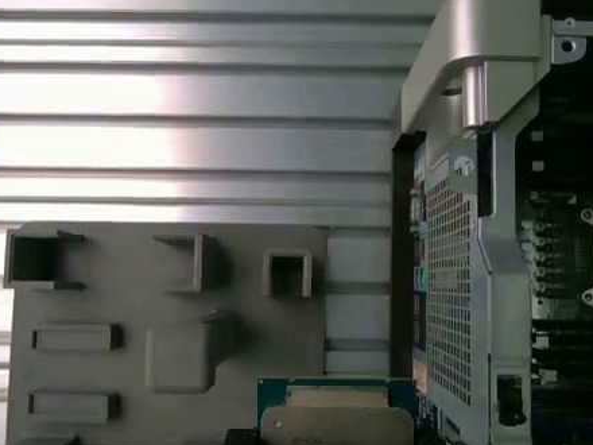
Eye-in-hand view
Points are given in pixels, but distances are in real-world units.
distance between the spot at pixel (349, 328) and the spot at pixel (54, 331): 20.3 cm.
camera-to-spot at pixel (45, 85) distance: 40.1 cm.
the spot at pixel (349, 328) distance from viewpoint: 37.6 cm.
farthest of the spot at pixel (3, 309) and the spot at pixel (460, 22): The spot at pixel (3, 309).
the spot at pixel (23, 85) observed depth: 40.1 cm.
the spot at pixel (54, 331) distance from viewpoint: 36.2 cm.
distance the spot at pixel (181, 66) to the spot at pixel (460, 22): 23.5 cm.
